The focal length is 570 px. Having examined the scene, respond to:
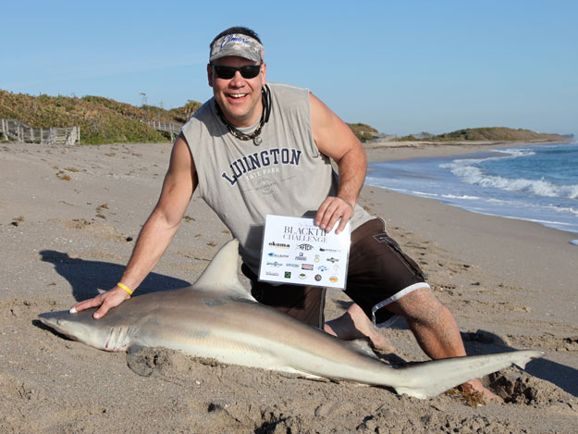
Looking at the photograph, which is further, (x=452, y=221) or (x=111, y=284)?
(x=452, y=221)

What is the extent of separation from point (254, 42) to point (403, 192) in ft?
40.7

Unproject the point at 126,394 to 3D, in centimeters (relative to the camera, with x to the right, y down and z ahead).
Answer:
(-75, 82, 262)

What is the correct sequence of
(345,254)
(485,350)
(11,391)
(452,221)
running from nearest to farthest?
(11,391), (345,254), (485,350), (452,221)

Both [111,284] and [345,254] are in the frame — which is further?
[111,284]

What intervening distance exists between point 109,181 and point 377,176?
13010 mm

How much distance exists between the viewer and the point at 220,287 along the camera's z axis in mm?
3174

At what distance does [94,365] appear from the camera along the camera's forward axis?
2908 millimetres

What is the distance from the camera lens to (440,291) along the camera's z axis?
541cm

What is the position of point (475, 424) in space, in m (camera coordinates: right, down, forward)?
(0.84, 0.93, 2.53)

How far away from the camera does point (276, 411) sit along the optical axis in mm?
2525

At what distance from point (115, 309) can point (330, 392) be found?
134 cm

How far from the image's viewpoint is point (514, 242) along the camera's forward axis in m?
8.27

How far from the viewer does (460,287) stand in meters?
5.64

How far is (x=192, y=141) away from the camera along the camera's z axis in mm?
3410

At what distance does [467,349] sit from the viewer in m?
4.06

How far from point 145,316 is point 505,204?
11730 millimetres

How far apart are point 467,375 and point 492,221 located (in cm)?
802

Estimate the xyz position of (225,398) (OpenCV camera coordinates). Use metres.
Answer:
(-0.30, 0.85, 2.64)

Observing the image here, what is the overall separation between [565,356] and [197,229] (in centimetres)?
461

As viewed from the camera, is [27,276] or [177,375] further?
[27,276]

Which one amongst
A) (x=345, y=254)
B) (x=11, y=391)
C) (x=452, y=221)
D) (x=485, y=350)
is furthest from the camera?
(x=452, y=221)

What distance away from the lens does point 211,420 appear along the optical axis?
8.02ft
